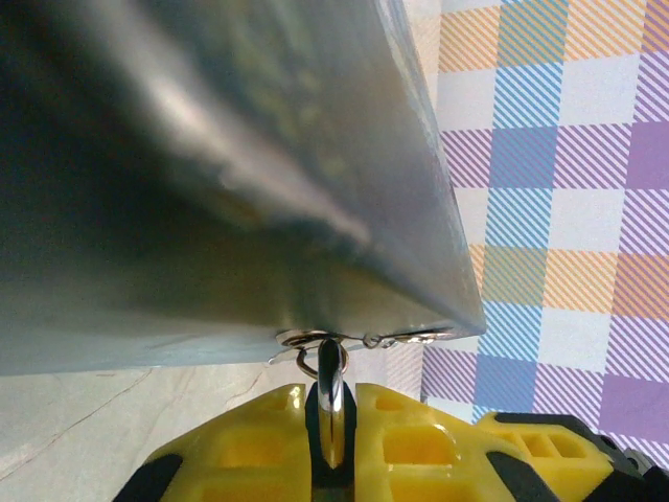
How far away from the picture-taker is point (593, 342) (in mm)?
591

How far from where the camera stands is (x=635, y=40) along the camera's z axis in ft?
1.752

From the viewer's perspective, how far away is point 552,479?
134 millimetres

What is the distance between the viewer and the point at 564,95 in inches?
22.54

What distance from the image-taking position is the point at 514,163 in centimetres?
60.8

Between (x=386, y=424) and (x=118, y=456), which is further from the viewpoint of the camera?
(x=118, y=456)

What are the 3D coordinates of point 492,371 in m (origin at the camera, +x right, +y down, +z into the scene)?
(0.263, 0.191, 0.653)

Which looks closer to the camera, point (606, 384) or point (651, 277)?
point (651, 277)

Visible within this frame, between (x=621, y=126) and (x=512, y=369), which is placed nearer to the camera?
(x=621, y=126)

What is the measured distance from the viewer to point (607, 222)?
0.568 metres

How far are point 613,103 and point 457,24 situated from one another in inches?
9.78

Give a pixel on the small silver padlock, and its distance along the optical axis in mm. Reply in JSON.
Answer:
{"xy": [331, 385], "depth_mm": 77}

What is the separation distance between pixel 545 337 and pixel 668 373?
15.6cm

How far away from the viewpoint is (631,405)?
580 millimetres

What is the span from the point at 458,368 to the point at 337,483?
658 mm

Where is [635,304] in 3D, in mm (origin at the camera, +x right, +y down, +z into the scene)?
(426, 73, 565)

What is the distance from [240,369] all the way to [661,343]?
618mm

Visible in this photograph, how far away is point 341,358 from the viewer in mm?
80
